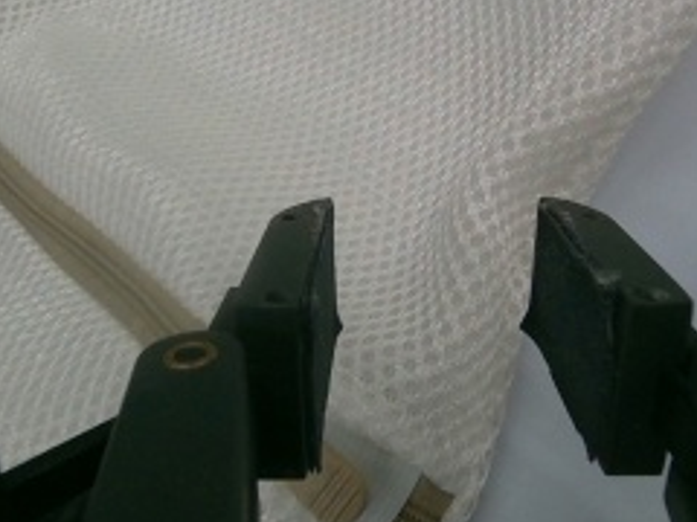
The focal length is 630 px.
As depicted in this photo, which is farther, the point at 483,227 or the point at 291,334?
the point at 483,227

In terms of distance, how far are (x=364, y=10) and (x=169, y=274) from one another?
95 millimetres

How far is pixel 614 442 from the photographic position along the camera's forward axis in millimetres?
72

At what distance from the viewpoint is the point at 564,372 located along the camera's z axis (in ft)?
0.275

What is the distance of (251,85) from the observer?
0.613 feet

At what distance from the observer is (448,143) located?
0.158m

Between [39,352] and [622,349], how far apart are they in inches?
5.33

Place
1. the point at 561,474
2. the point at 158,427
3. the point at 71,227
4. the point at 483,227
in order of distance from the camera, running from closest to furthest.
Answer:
the point at 158,427 < the point at 483,227 < the point at 561,474 < the point at 71,227

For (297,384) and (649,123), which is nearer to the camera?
(297,384)

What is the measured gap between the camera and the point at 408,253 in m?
0.138

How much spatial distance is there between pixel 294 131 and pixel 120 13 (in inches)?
3.42

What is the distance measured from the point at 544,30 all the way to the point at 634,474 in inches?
4.76

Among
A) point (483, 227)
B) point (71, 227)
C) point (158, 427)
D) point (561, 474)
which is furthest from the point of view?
point (71, 227)

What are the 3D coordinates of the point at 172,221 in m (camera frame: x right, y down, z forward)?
(-0.044, -0.010, 0.164)

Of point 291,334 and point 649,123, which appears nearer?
point 291,334

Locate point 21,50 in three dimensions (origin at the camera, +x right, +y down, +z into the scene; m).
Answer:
(-0.107, -0.069, 0.212)

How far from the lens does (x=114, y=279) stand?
0.161 metres

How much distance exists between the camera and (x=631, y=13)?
0.409ft

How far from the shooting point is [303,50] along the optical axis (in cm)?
18.7

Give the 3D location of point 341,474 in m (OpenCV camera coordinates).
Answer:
(-0.001, 0.036, 0.109)

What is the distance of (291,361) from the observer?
0.072 meters

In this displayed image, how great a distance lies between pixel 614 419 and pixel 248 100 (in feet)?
0.471

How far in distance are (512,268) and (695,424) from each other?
0.043m
